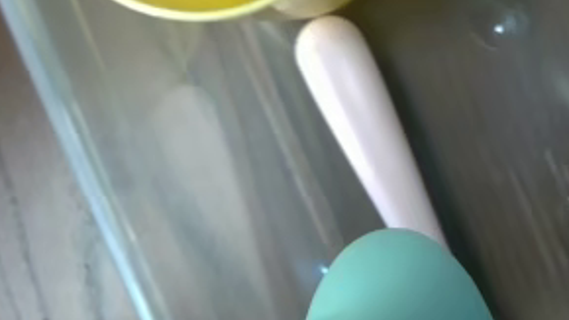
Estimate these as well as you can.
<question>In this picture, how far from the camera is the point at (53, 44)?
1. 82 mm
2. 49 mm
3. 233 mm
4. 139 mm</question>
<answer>3.</answer>
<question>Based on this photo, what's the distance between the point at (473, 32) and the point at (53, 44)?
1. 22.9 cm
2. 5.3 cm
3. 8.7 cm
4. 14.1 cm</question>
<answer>4.</answer>
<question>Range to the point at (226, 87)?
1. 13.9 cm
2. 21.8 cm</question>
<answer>2.</answer>
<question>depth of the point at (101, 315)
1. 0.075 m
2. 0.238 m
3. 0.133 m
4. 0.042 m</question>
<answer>2.</answer>
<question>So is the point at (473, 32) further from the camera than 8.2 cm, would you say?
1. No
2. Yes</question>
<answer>2.</answer>
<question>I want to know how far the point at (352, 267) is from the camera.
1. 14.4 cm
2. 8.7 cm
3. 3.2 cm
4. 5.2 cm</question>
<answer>2.</answer>
